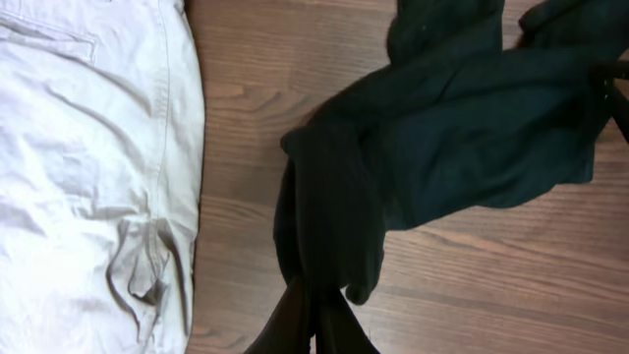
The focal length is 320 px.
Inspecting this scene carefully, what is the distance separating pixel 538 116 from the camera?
0.996 feet

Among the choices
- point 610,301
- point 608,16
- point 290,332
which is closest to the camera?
point 290,332

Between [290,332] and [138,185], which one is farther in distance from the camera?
[138,185]

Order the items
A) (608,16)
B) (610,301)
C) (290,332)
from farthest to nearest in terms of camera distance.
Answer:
(610,301)
(608,16)
(290,332)

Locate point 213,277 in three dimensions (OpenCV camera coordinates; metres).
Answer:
(-0.119, 0.116, 0.369)

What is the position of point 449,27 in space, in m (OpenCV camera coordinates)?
(0.128, -0.145, 0.304)

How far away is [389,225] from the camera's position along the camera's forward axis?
33.5 centimetres

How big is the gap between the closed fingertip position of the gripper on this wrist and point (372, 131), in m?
0.25

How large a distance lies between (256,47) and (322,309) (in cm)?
31.2

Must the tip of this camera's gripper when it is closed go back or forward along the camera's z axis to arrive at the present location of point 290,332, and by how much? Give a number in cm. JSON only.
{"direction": "back", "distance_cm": 3.5}

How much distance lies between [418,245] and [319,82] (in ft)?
0.66

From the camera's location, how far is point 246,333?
1.237ft

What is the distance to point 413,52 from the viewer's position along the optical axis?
312 millimetres

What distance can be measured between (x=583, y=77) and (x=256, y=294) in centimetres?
39.8

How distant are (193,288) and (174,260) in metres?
0.05

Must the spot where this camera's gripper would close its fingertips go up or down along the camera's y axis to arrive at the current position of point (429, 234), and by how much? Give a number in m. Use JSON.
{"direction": "down", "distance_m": 0.027}

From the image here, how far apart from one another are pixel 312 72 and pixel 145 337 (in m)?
0.34

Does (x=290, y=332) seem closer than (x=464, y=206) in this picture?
Yes

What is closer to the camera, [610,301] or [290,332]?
[290,332]

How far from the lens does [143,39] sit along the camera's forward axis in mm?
302

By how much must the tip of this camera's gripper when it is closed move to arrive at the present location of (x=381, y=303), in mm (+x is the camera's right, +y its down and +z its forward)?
(75, 107, 263)

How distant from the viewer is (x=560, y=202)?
326 mm

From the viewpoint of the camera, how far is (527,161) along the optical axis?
0.30 metres

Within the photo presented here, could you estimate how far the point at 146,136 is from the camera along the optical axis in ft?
1.05

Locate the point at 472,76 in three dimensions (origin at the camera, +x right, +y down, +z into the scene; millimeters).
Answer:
(149, -97, 303)

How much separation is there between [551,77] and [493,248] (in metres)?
0.18

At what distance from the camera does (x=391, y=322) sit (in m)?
0.36
